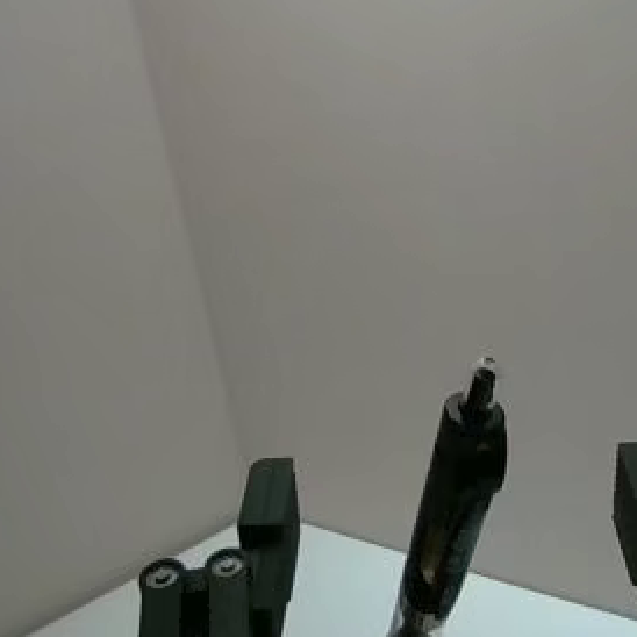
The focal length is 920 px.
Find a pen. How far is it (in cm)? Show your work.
Pixel: (452, 526)
Edges: (416, 514), (479, 529)
Size in the image = sqrt((479 - 416)^2 + (529 - 514)^2) = 65 px
Physical size ≈ 1.2 cm
Depth = focal length * physical size / size in the image = 920 * 1.2 / 65 = 17.0 cm
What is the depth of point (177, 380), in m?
0.94
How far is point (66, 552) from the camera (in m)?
0.86
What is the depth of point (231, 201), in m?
0.89
